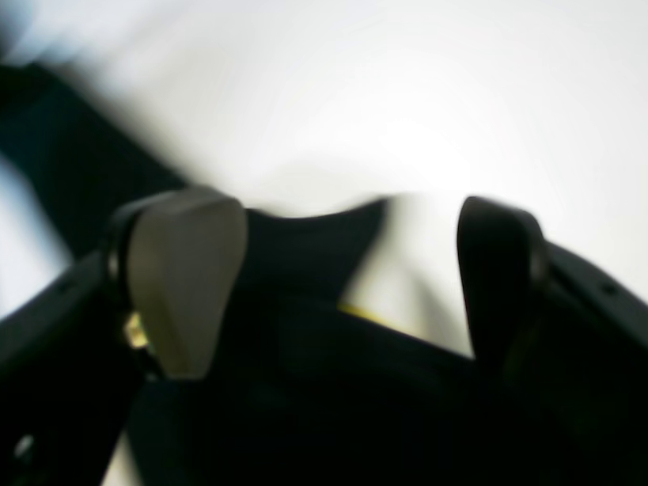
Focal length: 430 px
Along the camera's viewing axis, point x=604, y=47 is 25.0 cm out.
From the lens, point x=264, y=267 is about 27.4 cm away.
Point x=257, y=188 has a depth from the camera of 31.7 cm.
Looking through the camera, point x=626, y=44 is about 24.5 cm away.
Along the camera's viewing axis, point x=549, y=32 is 26.7 cm out.
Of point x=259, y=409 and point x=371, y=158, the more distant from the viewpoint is point x=371, y=158.
